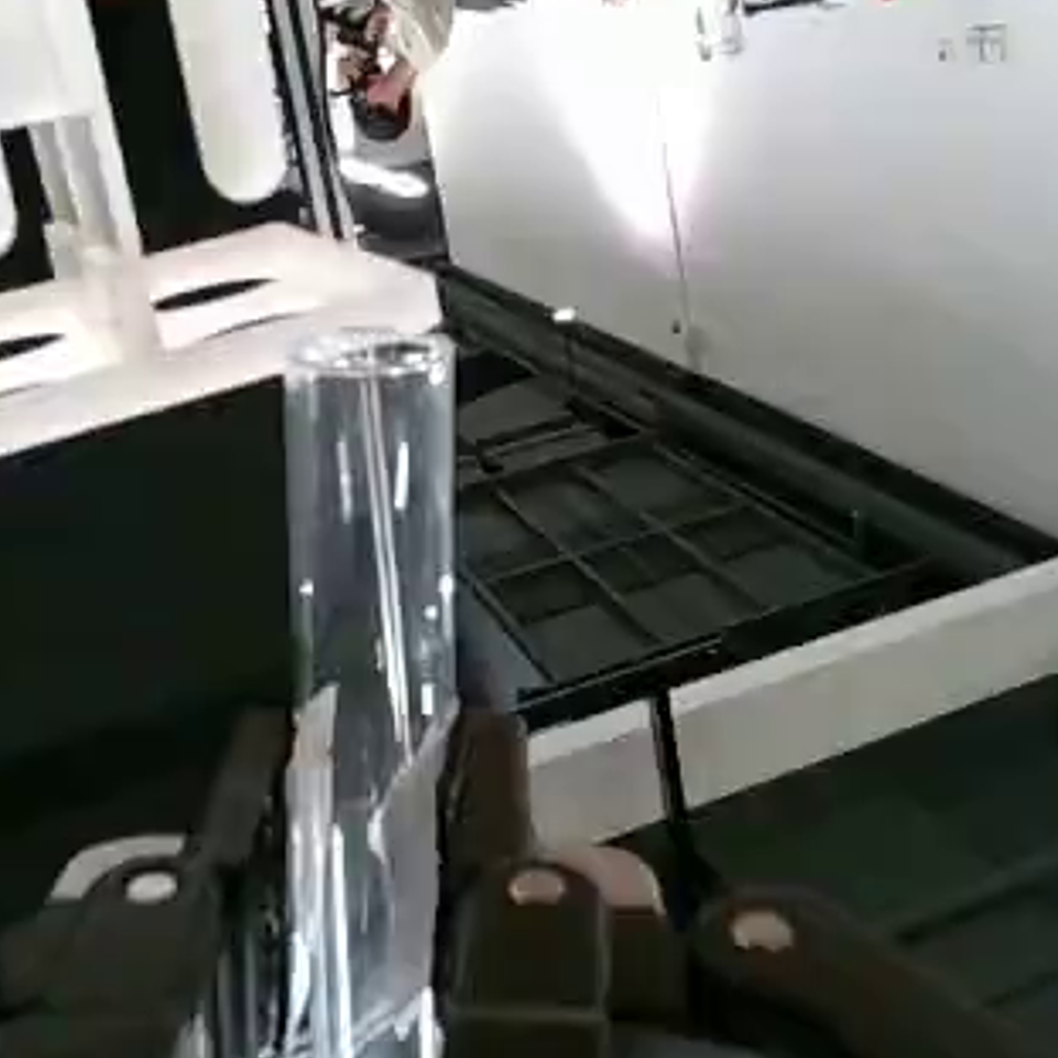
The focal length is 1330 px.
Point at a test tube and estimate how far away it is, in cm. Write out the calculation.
Pixel: (369, 420)
Edge pixels: (297, 739), (447, 739)
Span in the image = 447 − 297 = 150 px
Physical span ≈ 1.6 cm
Depth = focal length × physical span ÷ span in the image = 1330 × 1.6 ÷ 150 = 14.2 cm
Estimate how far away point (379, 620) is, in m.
0.139
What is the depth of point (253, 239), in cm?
21.2
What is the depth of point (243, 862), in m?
0.117
